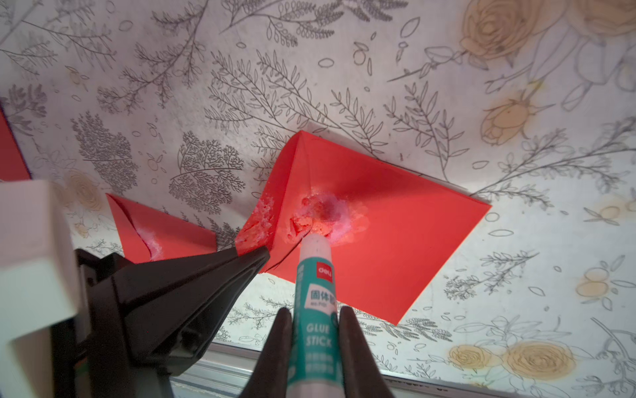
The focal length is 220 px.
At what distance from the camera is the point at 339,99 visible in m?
0.115

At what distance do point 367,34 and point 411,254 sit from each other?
0.119 metres

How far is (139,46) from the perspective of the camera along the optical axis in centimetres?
12.6

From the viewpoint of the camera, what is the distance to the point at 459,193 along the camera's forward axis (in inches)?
4.86

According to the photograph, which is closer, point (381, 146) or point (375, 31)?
point (375, 31)

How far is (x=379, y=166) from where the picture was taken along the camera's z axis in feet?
0.406

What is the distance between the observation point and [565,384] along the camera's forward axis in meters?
0.175

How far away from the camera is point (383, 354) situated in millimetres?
201

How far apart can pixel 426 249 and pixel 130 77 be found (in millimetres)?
208

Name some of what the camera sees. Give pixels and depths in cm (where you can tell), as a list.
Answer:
- glue stick (315, 276)
- red envelope (396, 248): 14.3 cm

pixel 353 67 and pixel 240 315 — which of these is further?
pixel 240 315

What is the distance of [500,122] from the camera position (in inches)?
4.15

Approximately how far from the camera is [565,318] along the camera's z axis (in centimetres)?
14.8

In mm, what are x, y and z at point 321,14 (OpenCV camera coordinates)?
(4, -77, 101)

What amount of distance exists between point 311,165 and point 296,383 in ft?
0.304

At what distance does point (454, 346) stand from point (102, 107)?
0.308 metres

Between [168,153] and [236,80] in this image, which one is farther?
[168,153]

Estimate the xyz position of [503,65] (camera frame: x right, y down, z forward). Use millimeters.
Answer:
(82, -52, 95)
